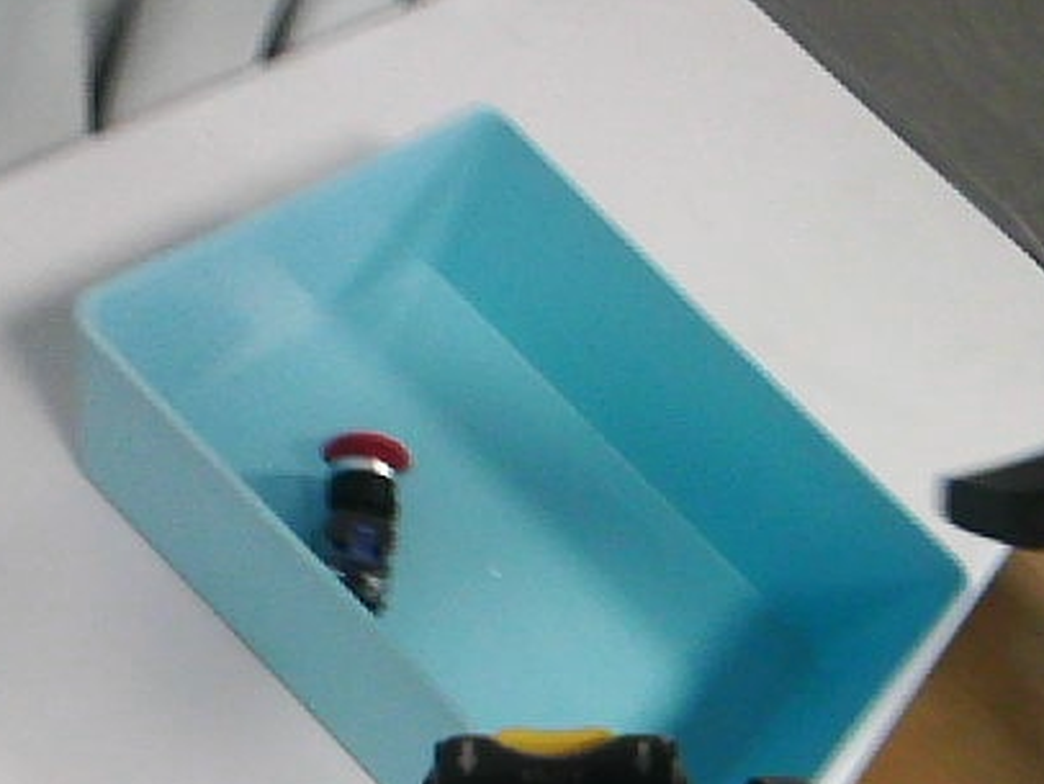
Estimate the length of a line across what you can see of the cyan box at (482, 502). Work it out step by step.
Physical span ≈ 24.9 cm
Opposite edges: (294, 691), (685, 300)
Apparent span = √((685 − 294)² + (691 − 300)²) = 553 px
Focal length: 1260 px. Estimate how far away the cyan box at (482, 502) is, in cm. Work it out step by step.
Depth = focal length × physical span ÷ apparent span = 1260 × 24.9 ÷ 553 = 56.7 cm
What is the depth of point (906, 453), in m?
0.731
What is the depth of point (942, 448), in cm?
74.7
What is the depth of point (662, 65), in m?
0.814
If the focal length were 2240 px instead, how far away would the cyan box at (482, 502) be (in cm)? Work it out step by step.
Depth = focal length × physical span ÷ apparent span = 2240 × 24.9 ÷ 553 = 100.9 cm
